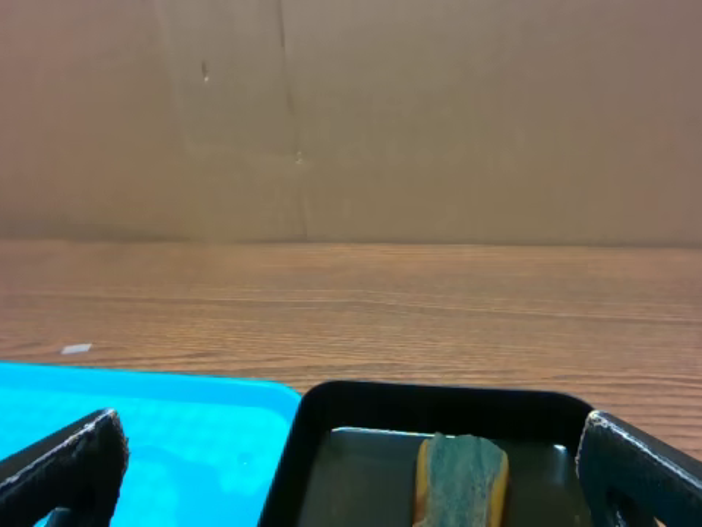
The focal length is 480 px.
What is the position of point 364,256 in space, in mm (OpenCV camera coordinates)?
(18, -9, 608)

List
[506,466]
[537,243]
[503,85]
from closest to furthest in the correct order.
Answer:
[506,466], [503,85], [537,243]

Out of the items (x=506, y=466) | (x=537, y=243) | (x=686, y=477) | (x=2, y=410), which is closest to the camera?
(x=686, y=477)

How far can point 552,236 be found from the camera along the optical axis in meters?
0.610

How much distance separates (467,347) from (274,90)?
1.232 feet

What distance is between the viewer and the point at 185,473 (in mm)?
314

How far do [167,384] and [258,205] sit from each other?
12.67 inches

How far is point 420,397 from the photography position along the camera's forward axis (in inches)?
12.57

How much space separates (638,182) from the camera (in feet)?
1.839

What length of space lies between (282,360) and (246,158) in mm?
307

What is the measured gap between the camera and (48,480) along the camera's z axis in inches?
2.84

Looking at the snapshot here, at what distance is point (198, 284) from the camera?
56.6cm

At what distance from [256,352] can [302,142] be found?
0.939 feet

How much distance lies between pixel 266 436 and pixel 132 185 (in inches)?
18.63

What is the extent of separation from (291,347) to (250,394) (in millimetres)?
79

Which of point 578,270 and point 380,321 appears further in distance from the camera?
point 578,270

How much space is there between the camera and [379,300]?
0.507 metres

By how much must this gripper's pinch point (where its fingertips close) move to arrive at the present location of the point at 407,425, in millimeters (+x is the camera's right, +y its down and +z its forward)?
(39, 77, 234)

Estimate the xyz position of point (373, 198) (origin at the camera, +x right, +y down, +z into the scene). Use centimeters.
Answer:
(3.0, -8.5, 62.1)

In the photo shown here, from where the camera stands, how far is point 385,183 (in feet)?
2.000

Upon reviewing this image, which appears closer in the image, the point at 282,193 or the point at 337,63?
the point at 337,63

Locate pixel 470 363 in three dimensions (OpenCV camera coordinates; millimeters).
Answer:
(101, 85, 404)

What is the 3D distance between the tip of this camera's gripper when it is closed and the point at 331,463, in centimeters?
23.8

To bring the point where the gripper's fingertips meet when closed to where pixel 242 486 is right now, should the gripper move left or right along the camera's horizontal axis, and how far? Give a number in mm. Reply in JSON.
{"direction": "left", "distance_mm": 69}

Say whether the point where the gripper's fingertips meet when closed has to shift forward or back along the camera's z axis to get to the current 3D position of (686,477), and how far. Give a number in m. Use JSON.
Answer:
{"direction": "back", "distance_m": 0.028}

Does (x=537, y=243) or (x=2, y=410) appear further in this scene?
(x=537, y=243)

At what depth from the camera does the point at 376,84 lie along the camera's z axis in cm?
55.3
